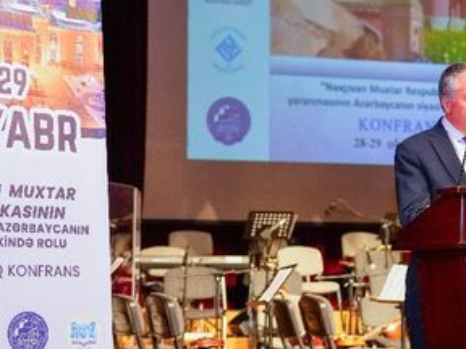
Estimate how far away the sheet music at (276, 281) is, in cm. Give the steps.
Endpoints: (290, 265), (262, 303)
Real size ≈ 32.4 cm
Size in pixels = √((290 − 262)² + (303 − 265)²) = 47 px
Focal length ≈ 1320 px
Depth = focal length × real size ÷ size in pixels = 1320 × 32.4 ÷ 47 = 910.0 cm
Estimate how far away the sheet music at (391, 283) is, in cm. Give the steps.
Endpoints: (393, 264), (393, 302)
Real size ≈ 25.7 cm
Size in pixels = 302 − 264 = 38 px
Depth = focal length × real size ÷ size in pixels = 1320 × 25.7 ÷ 38 = 892.7 cm
